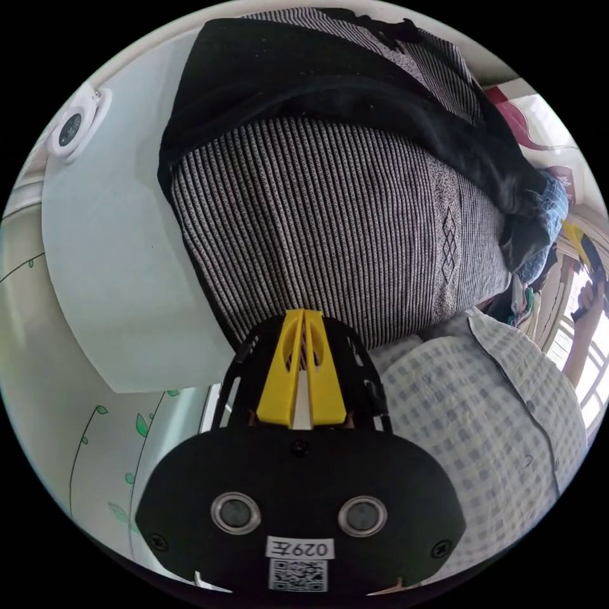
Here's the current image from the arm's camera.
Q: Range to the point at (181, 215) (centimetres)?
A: 12.3 cm
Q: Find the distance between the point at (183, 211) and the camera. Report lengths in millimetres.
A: 121 mm
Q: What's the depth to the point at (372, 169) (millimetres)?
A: 133 mm
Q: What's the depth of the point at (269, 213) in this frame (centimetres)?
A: 14.0 cm
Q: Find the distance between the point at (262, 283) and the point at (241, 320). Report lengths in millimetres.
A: 48 mm
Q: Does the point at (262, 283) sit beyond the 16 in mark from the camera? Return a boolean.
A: false
